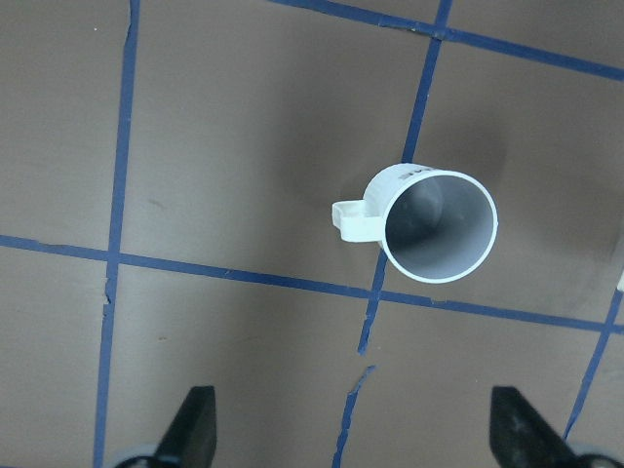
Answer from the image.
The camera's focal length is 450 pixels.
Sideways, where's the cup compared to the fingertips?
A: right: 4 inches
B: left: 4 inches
A
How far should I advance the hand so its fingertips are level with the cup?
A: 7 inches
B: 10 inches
B
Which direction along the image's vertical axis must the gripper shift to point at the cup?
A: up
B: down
A
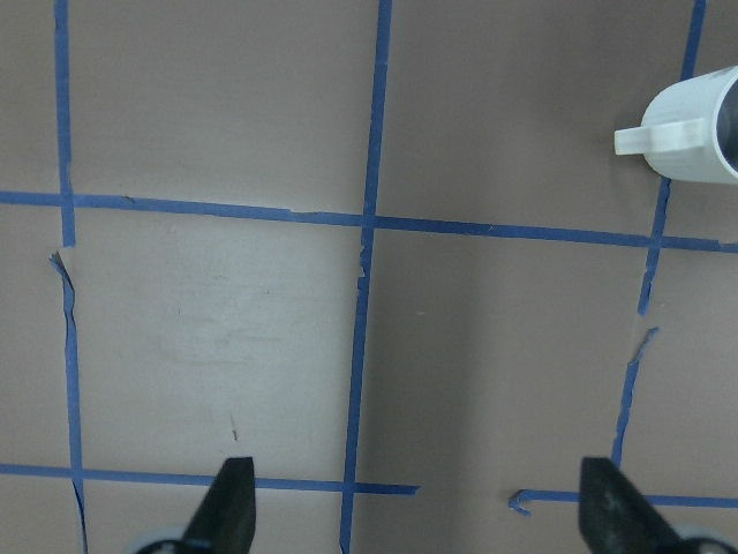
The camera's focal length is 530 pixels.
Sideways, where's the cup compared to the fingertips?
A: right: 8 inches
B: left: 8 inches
A
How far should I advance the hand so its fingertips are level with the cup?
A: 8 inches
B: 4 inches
A
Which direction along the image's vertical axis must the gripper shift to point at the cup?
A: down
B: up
B
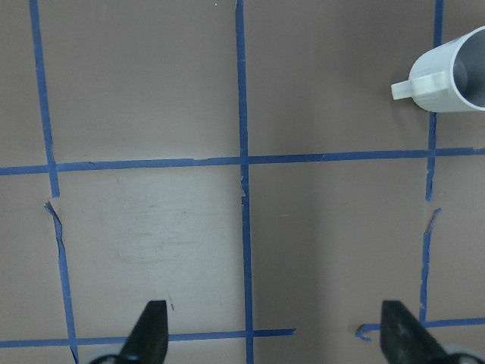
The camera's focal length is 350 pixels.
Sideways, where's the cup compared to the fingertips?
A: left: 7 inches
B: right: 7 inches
B
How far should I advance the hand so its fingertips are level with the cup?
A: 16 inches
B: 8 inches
B
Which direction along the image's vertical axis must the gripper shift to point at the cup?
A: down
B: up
B
